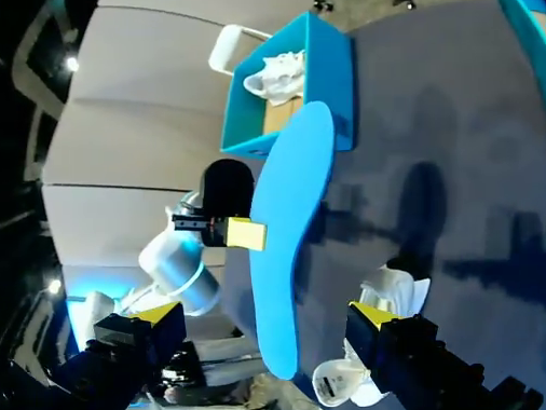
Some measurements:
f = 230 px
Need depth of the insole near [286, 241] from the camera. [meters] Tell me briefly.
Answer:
Its depth is about 0.163 m.
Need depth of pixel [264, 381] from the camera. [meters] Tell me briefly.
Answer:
Its depth is about 1.904 m.
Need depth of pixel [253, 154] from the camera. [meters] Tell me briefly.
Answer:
Its depth is about 0.649 m.
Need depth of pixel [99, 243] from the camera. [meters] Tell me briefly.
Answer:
Its depth is about 1.355 m.
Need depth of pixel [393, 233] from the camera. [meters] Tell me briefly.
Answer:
Its depth is about 0.356 m.
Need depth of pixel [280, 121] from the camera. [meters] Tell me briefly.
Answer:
Its depth is about 0.660 m.
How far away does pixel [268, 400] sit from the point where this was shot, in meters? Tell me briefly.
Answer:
It's roughly 1.823 m from the lens.
